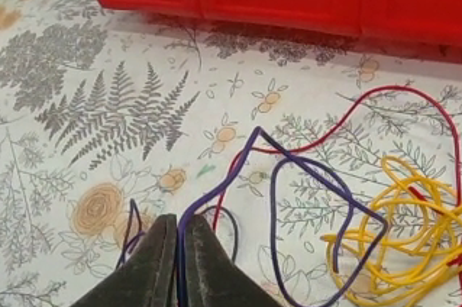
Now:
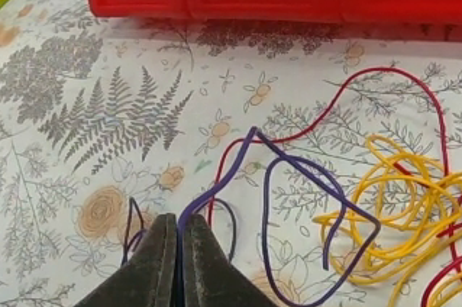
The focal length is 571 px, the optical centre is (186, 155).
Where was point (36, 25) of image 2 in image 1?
[39, 10]
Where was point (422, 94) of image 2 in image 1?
[437, 116]
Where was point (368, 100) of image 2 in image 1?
[381, 118]
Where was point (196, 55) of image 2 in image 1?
[204, 56]
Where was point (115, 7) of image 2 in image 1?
[123, 0]
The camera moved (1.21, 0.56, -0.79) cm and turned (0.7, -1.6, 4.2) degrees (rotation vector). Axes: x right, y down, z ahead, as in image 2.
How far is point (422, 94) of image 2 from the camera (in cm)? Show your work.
Match in image 1: (437, 116)
Lens distortion: small
Without the rotation = (437, 116) rotated by (-0.7, 1.6, -4.2) degrees = (453, 103)
Disparity in x = 453 - 422 = 31 px
Pixels from centre = 453 - 186 = 267 px
Depth = (focal length * move right - pixels from centre * move ahead) / disparity = (571 * 1.21 - 267 * (-0.79)) / 31 = (690.91 - (-210.93)) / 31 = 901.84 / 31 = 29.1 cm
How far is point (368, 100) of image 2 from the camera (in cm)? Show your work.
Match in image 1: (381, 118)
Lens distortion: small
Without the rotation = (381, 118) rotated by (-0.7, 1.6, -4.2) degrees = (396, 110)
Disparity in x = 396 - 368 = 28 px
Pixels from centre = 396 - 186 = 210 px
Depth = (focal length * move right - pixels from centre * move ahead) / disparity = (571 * 1.21 - 210 * (-0.79)) / 28 = (690.91 - (-165.9)) / 28 = 856.81 / 28 = 30.6 cm
